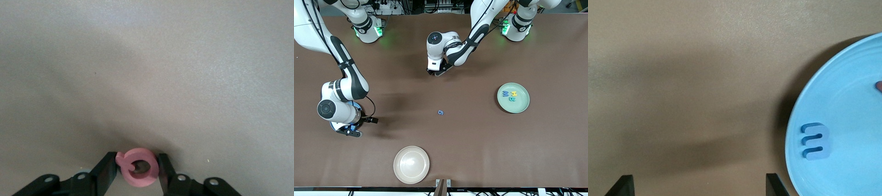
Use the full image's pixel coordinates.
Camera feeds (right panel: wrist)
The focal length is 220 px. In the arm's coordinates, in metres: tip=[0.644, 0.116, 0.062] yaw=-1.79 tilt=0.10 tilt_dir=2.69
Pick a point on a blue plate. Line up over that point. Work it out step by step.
Blue plate: pixel (852, 188)
Going straight down, the gripper lands at: (705, 140)
Error right in the image ~ 0.153 m
Error up in the image ~ -0.053 m
Image right, in the arm's axes = (cos(yaw), sin(yaw)) = (cos(-1.79), sin(-1.79)) = (-0.217, -0.976)
Image up, in the arm's axes = (-sin(yaw), cos(yaw)) = (0.976, -0.217)
Move = error right * image right + error up * image up = 0.153 * (-0.217, -0.976) + (-0.053) * (0.976, -0.217) = (-0.085, -0.138) m
New position = tip + move = (0.644, 0.116) + (-0.085, -0.138) = (0.559, -0.022) m
Distance to move = sqrt((-0.085)**2 + (-0.138)**2) = 0.162 m
Lined up to begin with (within 0.02 m)? 0.162 >= 0.02, so no
